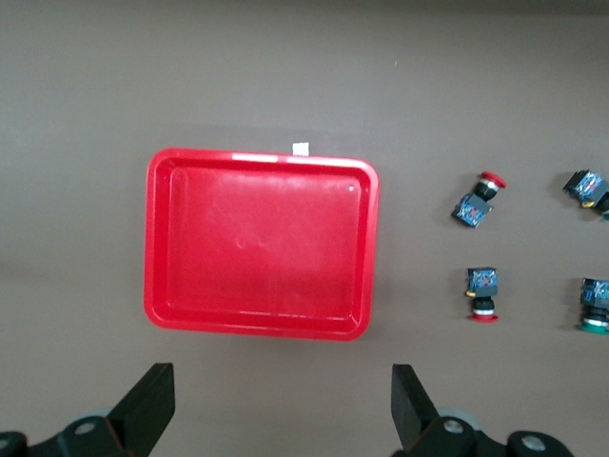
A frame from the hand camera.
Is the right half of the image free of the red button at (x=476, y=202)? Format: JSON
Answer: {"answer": "no"}
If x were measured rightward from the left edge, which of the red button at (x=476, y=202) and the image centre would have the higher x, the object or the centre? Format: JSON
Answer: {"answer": "the object"}
